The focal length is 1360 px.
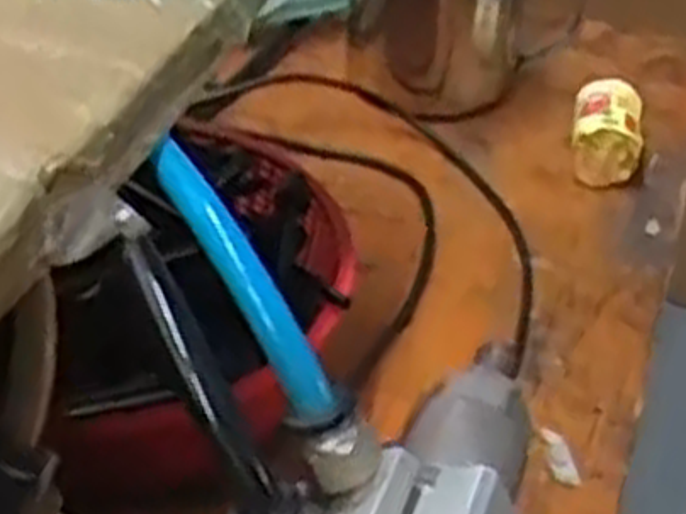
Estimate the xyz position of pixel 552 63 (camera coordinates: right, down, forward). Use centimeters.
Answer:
(8.8, -8.1, 56.5)

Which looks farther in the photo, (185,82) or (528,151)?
(528,151)

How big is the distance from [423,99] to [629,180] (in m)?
0.09

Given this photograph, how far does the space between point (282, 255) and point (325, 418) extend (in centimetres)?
15.8

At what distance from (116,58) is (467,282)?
21.1 centimetres

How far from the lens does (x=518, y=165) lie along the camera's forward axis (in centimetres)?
51.2

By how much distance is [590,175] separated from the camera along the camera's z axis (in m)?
0.51

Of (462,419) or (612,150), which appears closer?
(462,419)

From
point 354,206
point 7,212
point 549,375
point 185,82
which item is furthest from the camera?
point 354,206

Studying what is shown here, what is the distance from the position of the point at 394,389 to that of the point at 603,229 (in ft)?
0.39

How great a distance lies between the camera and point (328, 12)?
22.02 inches

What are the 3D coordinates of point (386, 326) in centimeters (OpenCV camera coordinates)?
(1.4, 2.2, 43.6)

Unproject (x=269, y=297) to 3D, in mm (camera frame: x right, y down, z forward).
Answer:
(-14, 8, 256)

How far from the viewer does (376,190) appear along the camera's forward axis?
49.1 centimetres

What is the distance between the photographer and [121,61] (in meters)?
0.27

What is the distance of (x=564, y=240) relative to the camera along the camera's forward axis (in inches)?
19.01

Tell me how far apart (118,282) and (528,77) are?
25.4 centimetres

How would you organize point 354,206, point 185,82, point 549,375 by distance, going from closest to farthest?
point 185,82 → point 549,375 → point 354,206

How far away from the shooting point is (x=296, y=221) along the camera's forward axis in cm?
41.0

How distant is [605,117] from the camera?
0.50m

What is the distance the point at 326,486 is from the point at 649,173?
28.7 centimetres

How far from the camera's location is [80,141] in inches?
9.85
